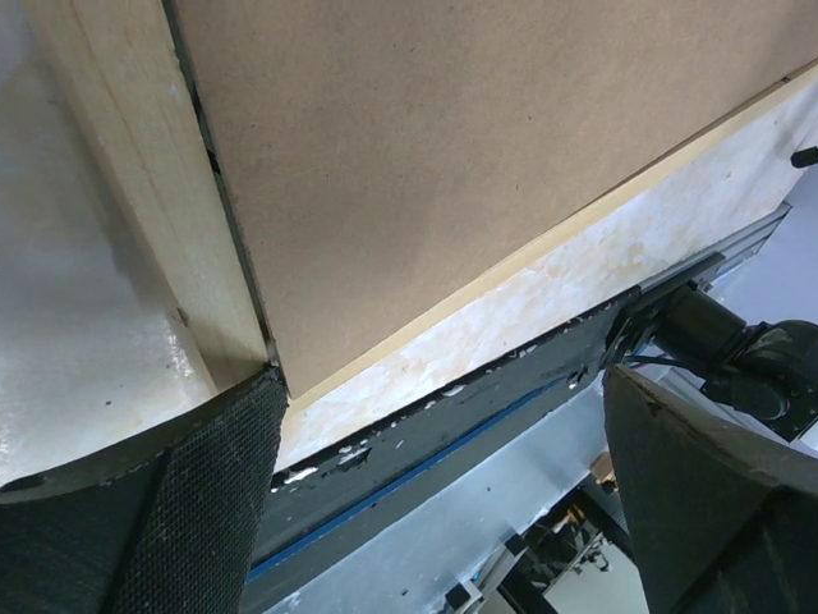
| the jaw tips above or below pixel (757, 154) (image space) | below |
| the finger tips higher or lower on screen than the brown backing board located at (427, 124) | lower |
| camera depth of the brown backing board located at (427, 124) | 5.5 in |
